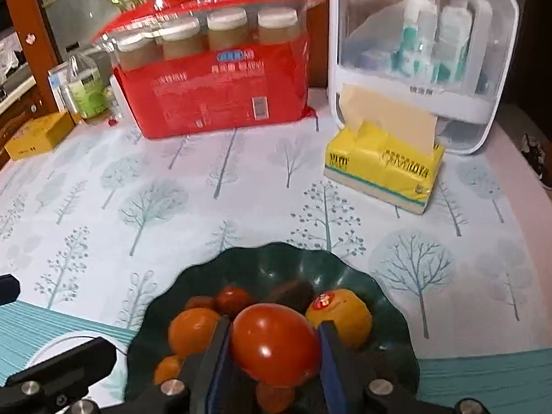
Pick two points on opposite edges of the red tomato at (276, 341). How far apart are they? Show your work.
Physical span ≈ 3.1 cm
Opposite edges: (274, 387), (278, 304)
Span in the image = √((278 - 274)² + (387 - 304)²) = 83 px
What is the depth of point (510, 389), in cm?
20.4
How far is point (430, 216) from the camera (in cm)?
33.2
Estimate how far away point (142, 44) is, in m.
0.324
